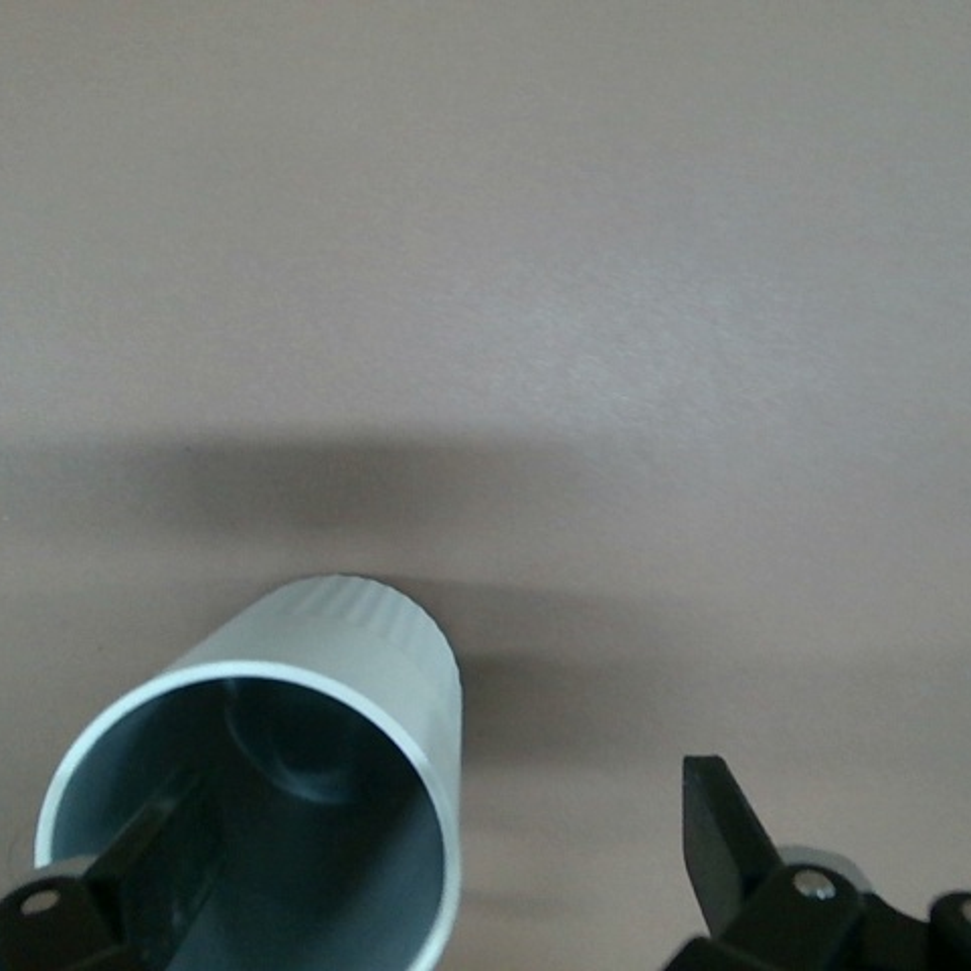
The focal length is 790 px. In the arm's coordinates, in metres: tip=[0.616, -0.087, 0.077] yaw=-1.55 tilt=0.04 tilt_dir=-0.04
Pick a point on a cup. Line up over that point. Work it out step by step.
Cup: pixel (288, 789)
Spot straight below the gripper: (453, 773)
Offset right in the picture ≈ -0.052 m
Offset up in the picture ≈ -0.032 m
Picture right, in the arm's axes = (cos(yaw), sin(yaw)) = (cos(-1.55), sin(-1.55)) = (0.021, -1.000)
Picture up, in the arm's axes = (-sin(yaw), cos(yaw)) = (1.000, 0.021)
Move = offset right × picture right + offset up × picture up = -0.052 × (0.021, -1.000) + (-0.032) × (1.000, 0.021) = (-0.033, 0.051) m
Target = tip + move = (0.616, -0.087) + (-0.033, 0.051) = (0.583, -0.036) m
Distance to move = √((-0.033)² + 0.051²) = 0.061 m
Lined up to begin with (within 0.02 m)? 0.061 ≥ 0.02, so no
